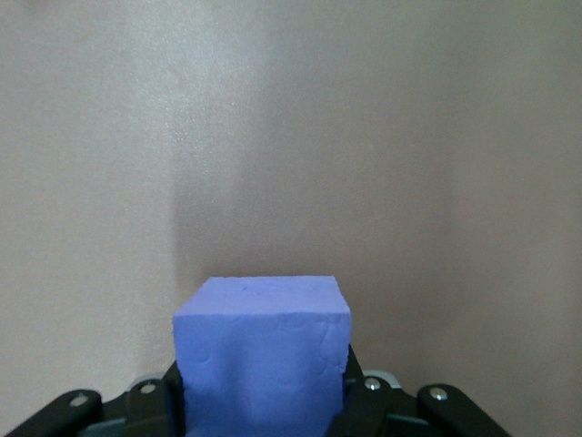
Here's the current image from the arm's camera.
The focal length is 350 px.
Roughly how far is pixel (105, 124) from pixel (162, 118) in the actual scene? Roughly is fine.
Around 3 cm
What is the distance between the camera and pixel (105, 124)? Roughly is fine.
Around 17 cm
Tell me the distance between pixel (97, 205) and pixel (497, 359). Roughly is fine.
Around 23 cm
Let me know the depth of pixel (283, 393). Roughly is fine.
Around 12 cm
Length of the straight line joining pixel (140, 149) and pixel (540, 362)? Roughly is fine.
Around 25 cm
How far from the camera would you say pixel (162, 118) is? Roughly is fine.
Around 18 cm
